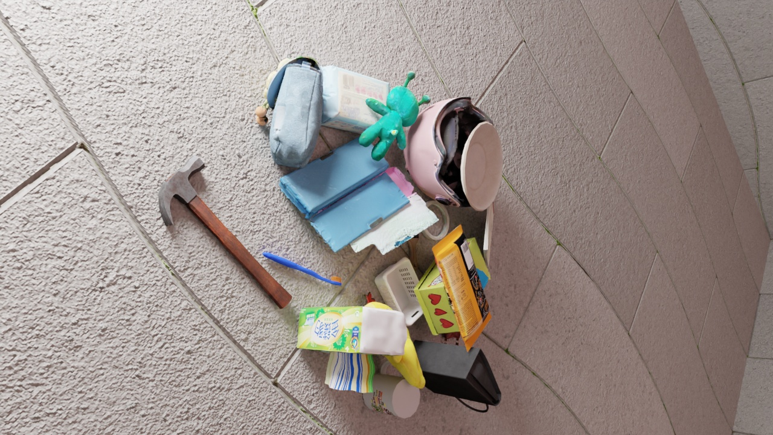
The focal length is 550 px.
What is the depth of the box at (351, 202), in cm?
107.6
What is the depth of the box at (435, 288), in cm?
122.6
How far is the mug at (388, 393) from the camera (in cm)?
110.8
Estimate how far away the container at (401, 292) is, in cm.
117.3
